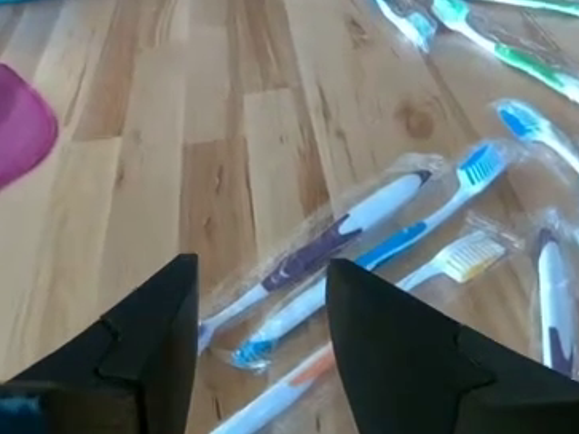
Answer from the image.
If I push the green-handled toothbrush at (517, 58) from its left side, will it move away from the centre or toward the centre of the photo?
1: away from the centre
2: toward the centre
1: away from the centre
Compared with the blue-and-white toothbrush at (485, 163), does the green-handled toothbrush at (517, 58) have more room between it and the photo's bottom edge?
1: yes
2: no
1: yes
